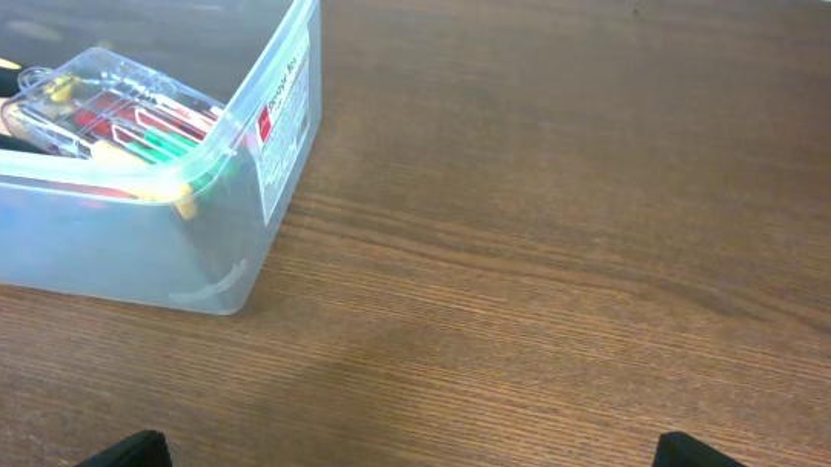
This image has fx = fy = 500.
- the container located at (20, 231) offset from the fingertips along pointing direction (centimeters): 11.5
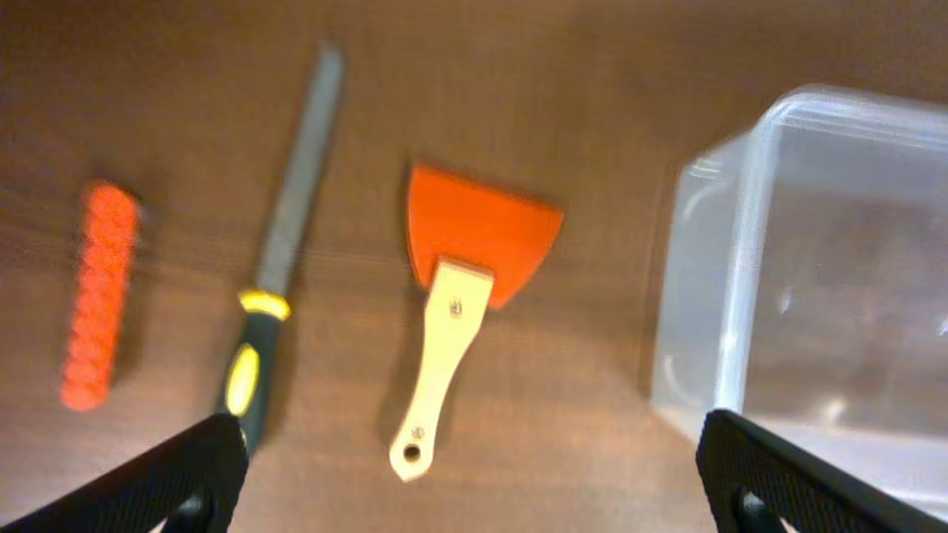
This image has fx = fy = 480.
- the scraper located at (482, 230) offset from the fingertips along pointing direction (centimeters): 20.0
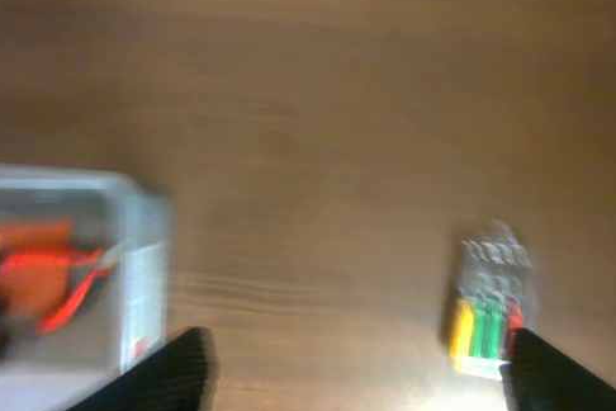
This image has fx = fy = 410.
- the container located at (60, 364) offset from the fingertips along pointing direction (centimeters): 19.5
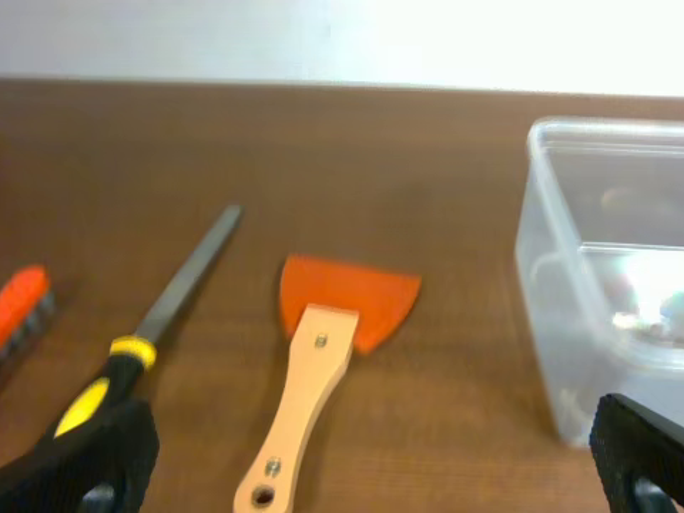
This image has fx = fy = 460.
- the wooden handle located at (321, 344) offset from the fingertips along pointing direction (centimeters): 14.9
